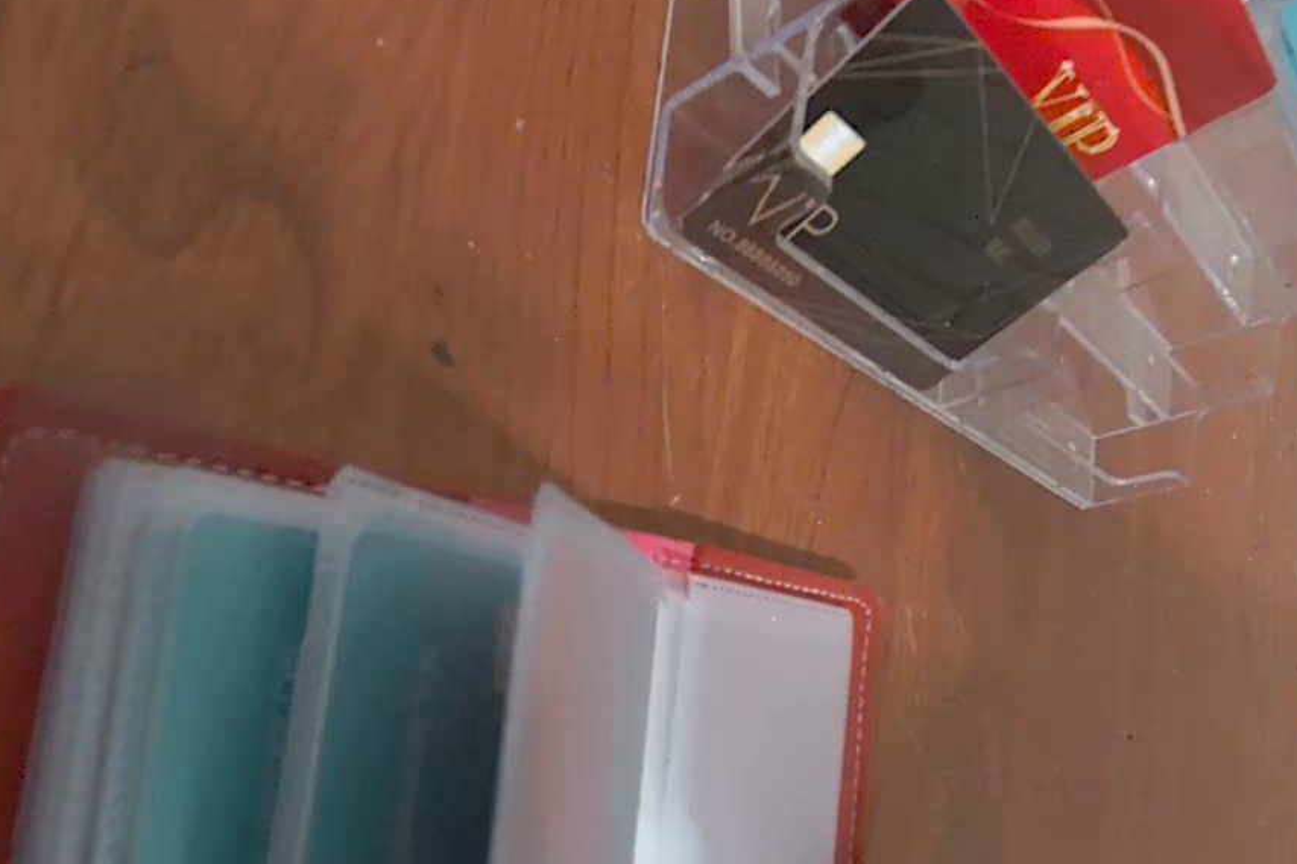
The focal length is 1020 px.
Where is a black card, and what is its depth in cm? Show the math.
Location: (966, 213)
Endpoints: (790, 301), (1031, 107)
Size in pixels = sqrt((1031 - 790)^2 + (301 - 107)^2) = 309 px
Real size: about 5.3 cm
Depth = focal length * real size / size in pixels = 1020 * 5.3 / 309 = 17.5 cm
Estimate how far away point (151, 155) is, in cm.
11.3
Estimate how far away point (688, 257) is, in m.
0.179
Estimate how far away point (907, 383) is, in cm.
23.2
